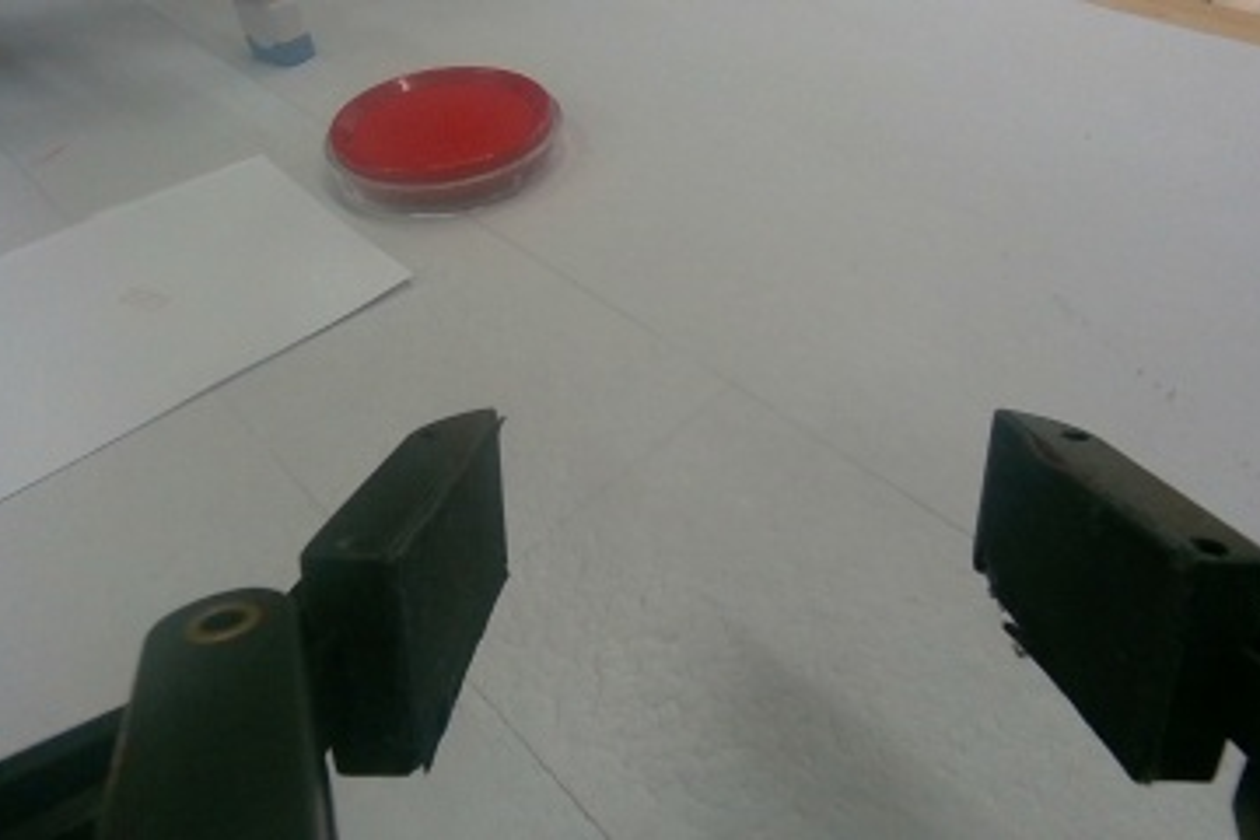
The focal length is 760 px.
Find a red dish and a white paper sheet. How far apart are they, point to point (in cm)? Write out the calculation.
Red dish: at (442, 138), depth: about 25.1 cm
White paper sheet: at (117, 316), depth: about 21.3 cm
Offset in the image plane: about 10.3 cm
Depth offset = 25.1 - 21.3 = 3.8 cm
Distance = sqrt(offset in the image plane^2 + depth offset^2) = sqrt(10.3^2 + 3.8^2) = 11.0 cm
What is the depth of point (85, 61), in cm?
33.1
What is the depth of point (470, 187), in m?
0.241
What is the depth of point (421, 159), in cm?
24.1
